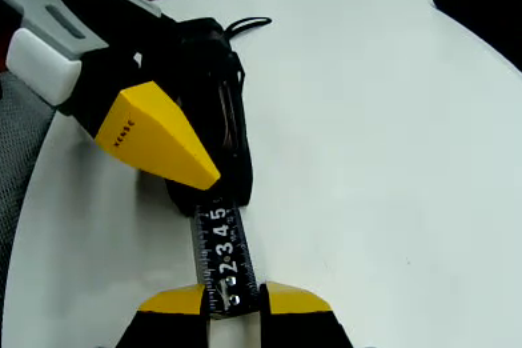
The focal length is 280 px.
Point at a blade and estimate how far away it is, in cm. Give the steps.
Position in the image: (216, 246)
Endpoints: (195, 266), (250, 253)
Apparent size = √((250 - 195)² + (266 - 253)²) = 57 px
Actual size ≈ 2.5 cm
Depth = focal length × actual size / apparent size = 280 × 2.5 / 57 = 12.3 cm
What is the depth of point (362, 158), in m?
0.168
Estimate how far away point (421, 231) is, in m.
0.129
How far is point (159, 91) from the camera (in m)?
0.109
